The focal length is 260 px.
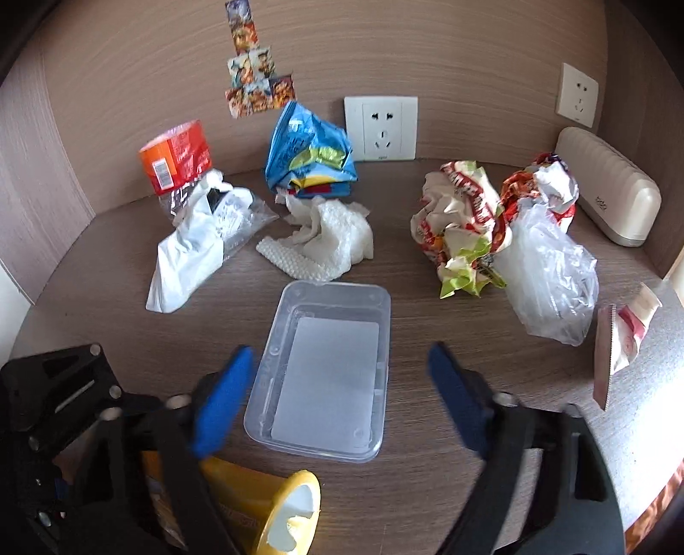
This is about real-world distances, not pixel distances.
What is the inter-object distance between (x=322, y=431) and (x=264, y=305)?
89 mm

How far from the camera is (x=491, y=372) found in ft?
0.399

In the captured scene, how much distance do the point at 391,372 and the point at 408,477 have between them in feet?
0.187

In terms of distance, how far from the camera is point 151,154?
0.180m

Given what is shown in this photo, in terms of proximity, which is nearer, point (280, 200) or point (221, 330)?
point (221, 330)

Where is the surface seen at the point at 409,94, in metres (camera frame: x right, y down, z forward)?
(0.079, -0.215, 0.241)

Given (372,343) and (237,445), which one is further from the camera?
(372,343)

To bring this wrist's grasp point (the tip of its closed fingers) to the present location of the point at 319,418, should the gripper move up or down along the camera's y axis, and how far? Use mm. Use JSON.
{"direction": "down", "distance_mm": 31}

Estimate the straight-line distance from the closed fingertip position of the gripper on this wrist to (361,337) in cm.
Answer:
1.9

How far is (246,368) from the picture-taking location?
0.103 meters

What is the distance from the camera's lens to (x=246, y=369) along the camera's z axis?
103mm

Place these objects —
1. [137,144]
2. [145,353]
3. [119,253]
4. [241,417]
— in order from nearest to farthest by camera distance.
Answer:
[241,417] < [145,353] < [119,253] < [137,144]

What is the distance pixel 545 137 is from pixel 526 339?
1.052 ft

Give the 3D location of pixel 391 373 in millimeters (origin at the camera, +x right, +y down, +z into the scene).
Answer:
(26, 49, 130)

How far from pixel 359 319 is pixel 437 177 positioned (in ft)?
0.329

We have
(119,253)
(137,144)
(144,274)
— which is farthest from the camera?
(137,144)

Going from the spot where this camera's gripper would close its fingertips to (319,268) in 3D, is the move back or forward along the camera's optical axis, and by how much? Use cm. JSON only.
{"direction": "forward", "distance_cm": 4.2}

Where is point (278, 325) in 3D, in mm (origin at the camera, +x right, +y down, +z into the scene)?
(-38, 27, 154)

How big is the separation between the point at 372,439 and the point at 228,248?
0.166 m

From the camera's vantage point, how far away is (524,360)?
123 mm

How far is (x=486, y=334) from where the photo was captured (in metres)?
0.138

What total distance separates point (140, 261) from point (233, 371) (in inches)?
8.50

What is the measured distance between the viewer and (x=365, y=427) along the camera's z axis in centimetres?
11.1

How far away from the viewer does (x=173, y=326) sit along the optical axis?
0.160 metres

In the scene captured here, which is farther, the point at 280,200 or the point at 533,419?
the point at 280,200

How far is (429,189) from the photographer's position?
5.81 inches

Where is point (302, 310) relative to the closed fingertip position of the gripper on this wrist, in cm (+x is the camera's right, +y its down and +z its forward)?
(-2.5, -1.8, 3.1)
